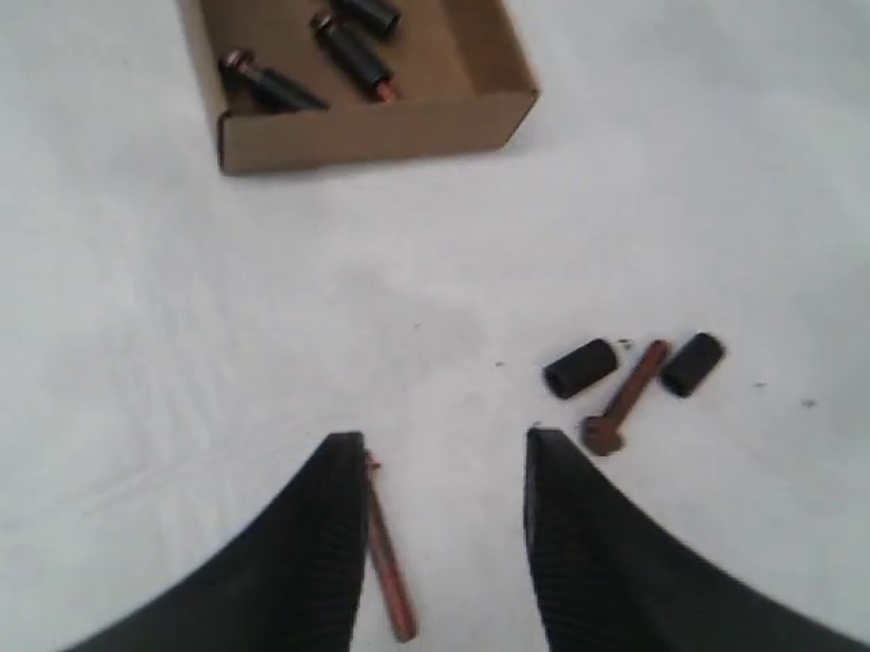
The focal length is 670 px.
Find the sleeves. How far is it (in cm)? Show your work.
Position in the image: (579, 368)
Endpoints: (547, 388), (614, 348)
Size in the image = sqrt((614 - 547)^2 + (388 - 348)^2) = 78 px
Actual size: about 3.8 cm
Distance = focal length * actual size / size in the image = 670 * 3.8 / 78 = 32.6 cm
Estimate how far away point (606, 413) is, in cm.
31.8
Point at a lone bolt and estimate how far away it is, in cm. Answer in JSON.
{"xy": [389, 565], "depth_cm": 27.0}
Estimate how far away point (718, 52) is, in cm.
45.0
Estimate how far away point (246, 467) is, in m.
0.27
